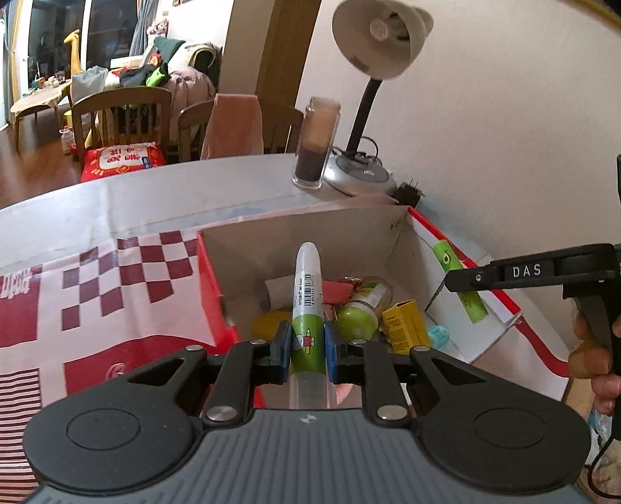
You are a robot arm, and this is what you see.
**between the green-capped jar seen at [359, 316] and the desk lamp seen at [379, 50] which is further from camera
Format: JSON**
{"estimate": "desk lamp"}

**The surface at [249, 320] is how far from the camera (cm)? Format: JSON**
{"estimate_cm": 31.2}

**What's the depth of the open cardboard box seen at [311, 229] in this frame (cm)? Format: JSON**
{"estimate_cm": 32.5}

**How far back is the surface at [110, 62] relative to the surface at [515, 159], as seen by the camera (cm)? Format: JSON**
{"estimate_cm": 226.6}

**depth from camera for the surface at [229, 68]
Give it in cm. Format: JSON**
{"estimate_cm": 164.0}

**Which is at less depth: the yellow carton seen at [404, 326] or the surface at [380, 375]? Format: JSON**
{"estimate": "surface at [380, 375]"}

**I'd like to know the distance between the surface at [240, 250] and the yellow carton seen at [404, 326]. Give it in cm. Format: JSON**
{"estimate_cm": 18.8}

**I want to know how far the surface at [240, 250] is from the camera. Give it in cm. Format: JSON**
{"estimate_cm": 29.4}

